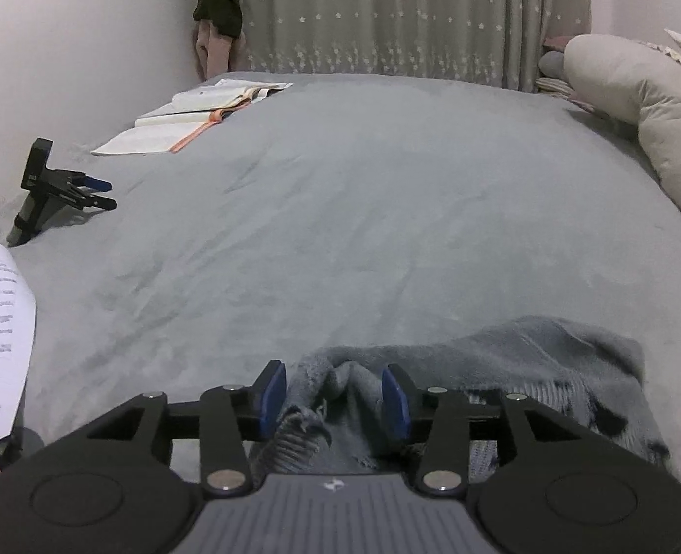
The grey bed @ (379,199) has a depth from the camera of 0.457 metres.
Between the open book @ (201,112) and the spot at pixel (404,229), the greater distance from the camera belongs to the open book @ (201,112).
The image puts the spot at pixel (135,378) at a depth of 0.253 metres.
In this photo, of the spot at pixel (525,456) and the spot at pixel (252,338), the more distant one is the spot at pixel (252,338).
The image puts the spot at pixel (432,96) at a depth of 0.956 metres.
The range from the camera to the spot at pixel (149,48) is 1.514 metres.
